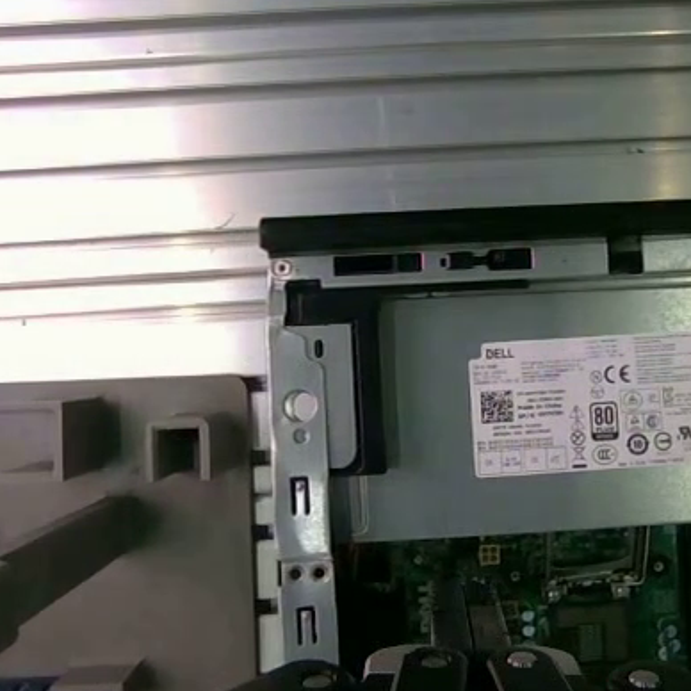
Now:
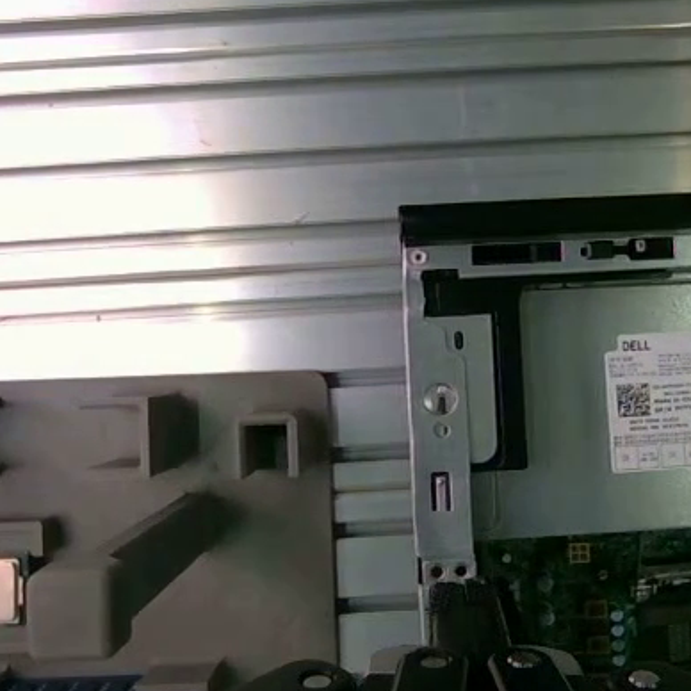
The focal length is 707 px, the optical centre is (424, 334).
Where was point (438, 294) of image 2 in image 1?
[301, 304]
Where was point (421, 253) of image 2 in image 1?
[284, 264]
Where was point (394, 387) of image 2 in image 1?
hidden
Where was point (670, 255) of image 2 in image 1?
[528, 266]
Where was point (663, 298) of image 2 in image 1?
[526, 307]
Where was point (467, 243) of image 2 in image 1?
[329, 254]
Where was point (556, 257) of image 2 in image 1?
[417, 267]
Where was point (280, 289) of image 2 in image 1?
[206, 294]
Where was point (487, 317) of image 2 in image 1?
[347, 326]
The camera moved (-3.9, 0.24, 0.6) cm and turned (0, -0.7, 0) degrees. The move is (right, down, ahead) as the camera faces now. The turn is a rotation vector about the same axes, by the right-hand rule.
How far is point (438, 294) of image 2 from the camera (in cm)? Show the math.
In image 1: (301, 304)
Lens distortion: small
Corrected for the turn = (301, 304) rotated by (0, 0.7, 0) degrees = (310, 304)
Parallax in x = 310 − 438 = -128 px
Pixels from centre = 310 − 424 = -114 px
Depth = (focal length × move right − pixels from centre × move ahead) ÷ parallax = (707 × (-3.9) − (-114) × 0.6) ÷ (-128) = (-2757.3 − (-68.4)) ÷ (-128) = -2688.9 ÷ (-128) = 21.0 cm
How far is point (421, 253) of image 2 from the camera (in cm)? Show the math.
In image 1: (284, 264)
Lens distortion: small
Corrected for the turn = (284, 264) rotated by (0, 0.7, 0) degrees = (293, 264)
Parallax in x = 293 − 421 = -128 px
Pixels from centre = 293 − 424 = -131 px
Depth = (focal length × move right − pixels from centre × move ahead) ÷ parallax = (707 × (-3.9) − (-131) × 0.6) ÷ (-128) = (-2757.3 − (-78.6)) ÷ (-128) = -2678.7 ÷ (-128) = 20.9 cm
